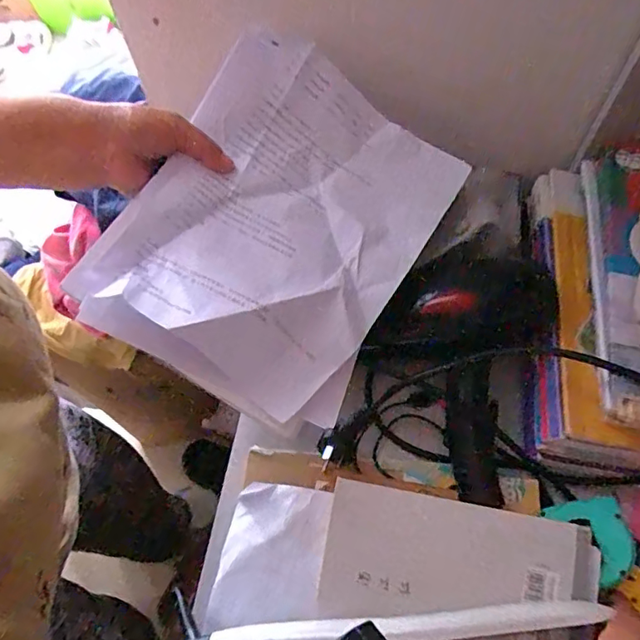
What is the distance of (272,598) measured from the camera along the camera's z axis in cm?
40.7

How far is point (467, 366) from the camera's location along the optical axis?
460 mm

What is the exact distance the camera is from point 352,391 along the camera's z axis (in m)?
0.480

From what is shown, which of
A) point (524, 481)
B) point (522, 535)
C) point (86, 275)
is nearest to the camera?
point (86, 275)

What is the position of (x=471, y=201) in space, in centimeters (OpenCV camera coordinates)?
(14.5, -11.3, 49.3)

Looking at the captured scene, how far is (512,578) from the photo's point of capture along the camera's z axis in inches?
15.39

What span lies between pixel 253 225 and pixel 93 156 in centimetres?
13.0

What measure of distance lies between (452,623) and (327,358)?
214 millimetres

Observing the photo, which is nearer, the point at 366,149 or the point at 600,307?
the point at 600,307

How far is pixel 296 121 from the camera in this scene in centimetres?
45.4

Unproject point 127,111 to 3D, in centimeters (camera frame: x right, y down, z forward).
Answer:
(-14.6, -15.8, 39.0)

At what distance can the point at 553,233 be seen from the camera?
505mm

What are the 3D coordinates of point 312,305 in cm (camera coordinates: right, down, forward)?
(-0.6, -1.1, 40.6)

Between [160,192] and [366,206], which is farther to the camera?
[366,206]

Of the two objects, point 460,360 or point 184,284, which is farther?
point 460,360

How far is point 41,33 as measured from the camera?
1.859 m

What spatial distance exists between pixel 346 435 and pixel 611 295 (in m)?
0.254

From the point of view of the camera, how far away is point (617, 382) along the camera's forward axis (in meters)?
0.385

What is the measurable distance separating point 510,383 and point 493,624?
185 millimetres

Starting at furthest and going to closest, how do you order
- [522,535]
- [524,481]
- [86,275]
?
[524,481] → [522,535] → [86,275]

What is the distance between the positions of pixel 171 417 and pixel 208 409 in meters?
0.075

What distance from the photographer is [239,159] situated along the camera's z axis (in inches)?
17.38
